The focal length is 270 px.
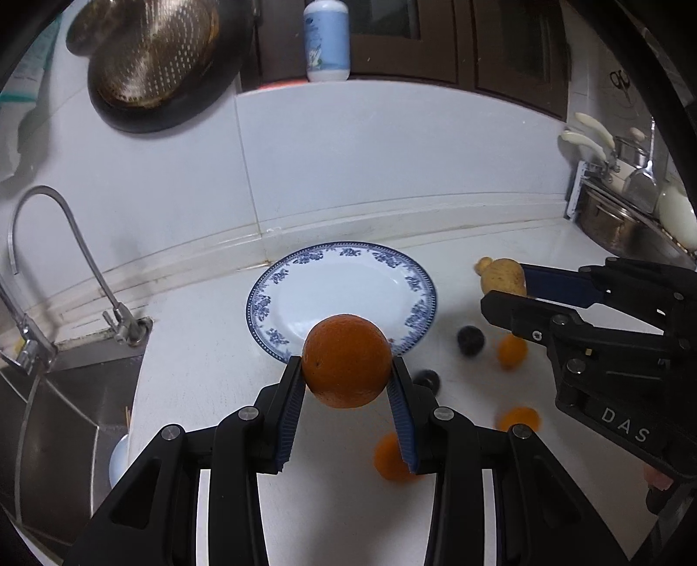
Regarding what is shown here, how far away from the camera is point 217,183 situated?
300 mm

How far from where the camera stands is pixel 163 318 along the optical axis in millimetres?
304

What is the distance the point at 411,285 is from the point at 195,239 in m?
0.303

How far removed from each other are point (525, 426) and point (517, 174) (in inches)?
20.70

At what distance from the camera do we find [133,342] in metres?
0.281

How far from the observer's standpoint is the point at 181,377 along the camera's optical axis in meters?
0.234

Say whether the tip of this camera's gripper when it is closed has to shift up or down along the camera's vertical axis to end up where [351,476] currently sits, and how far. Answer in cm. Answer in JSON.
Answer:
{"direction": "down", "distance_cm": 9.9}

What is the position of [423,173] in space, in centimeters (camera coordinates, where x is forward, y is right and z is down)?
(37.0, 12.1, -18.7)

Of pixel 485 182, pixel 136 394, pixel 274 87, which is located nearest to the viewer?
pixel 136 394

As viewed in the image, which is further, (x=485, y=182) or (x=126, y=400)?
(x=485, y=182)

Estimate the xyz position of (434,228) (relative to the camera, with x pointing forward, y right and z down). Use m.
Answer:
(0.420, 0.150, -0.111)

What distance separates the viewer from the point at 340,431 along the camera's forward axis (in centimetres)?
19.4

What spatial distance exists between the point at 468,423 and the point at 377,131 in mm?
357

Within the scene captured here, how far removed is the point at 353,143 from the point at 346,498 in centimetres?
38.7

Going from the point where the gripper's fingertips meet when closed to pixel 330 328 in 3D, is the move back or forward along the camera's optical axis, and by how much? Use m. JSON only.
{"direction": "back", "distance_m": 0.026}

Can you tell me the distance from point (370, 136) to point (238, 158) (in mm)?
176

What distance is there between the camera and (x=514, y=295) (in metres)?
0.109

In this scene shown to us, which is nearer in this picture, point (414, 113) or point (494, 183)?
point (414, 113)

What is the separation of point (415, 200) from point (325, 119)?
18.9 cm

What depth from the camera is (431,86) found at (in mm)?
279

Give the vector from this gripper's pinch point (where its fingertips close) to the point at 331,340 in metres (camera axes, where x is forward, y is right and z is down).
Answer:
(-0.031, -0.005, -0.018)

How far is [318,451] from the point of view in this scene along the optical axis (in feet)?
0.593

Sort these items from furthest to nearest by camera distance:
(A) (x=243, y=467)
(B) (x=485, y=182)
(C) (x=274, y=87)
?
(B) (x=485, y=182)
(C) (x=274, y=87)
(A) (x=243, y=467)

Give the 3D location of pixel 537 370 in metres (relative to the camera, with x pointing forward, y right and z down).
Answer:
(0.213, 0.196, 0.077)

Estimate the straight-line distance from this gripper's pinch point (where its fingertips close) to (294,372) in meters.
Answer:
0.035

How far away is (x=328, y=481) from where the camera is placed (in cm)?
16.2

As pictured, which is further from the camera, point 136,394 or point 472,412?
point 136,394
